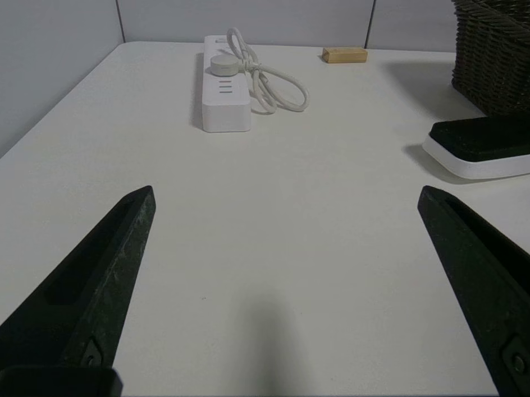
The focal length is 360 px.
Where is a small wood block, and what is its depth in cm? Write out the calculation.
Pixel: (336, 55)
Edge pixels: (322, 55), (367, 55)
Size in pixels = 367 - 322 = 45 px
Real size: about 6.6 cm
Depth = focal length * real size / size in pixels = 360 * 6.6 / 45 = 52.8 cm
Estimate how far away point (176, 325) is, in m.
0.22
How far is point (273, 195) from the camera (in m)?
0.31
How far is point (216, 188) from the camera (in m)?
0.31
